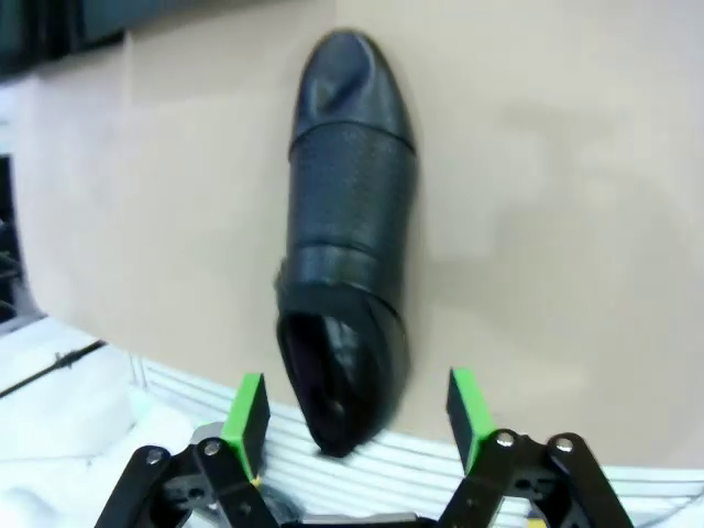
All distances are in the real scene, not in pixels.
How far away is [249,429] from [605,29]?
0.954 ft

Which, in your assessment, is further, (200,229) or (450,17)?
(200,229)

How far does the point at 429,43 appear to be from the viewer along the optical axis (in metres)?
0.228

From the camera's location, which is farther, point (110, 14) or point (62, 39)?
point (62, 39)

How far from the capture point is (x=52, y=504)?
15.33 inches

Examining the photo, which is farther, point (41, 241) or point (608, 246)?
point (41, 241)

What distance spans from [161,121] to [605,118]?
355mm

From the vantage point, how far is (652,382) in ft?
0.772

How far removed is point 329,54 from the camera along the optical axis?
219mm

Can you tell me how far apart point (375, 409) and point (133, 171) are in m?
0.317

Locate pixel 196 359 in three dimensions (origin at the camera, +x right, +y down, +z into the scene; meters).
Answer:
(-0.162, 0.091, 0.387)

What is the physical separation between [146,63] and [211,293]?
23.0 centimetres

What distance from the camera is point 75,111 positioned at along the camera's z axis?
1.181 feet

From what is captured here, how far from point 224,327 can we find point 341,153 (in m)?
0.216

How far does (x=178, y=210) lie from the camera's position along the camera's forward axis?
33.8 centimetres

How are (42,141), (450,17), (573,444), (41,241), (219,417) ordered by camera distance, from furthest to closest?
(219,417)
(41,241)
(42,141)
(450,17)
(573,444)

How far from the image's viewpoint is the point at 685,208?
0.197 m

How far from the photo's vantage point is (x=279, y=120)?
0.280 metres

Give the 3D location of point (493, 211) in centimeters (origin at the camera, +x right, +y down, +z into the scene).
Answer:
(9.2, -3.9, 24.8)

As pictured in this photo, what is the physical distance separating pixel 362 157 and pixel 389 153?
0.62 inches

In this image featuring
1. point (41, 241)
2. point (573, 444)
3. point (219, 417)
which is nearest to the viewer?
point (573, 444)

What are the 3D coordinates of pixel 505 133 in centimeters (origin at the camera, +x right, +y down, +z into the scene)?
(9.7, -8.7, 23.0)

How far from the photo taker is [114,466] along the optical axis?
492mm
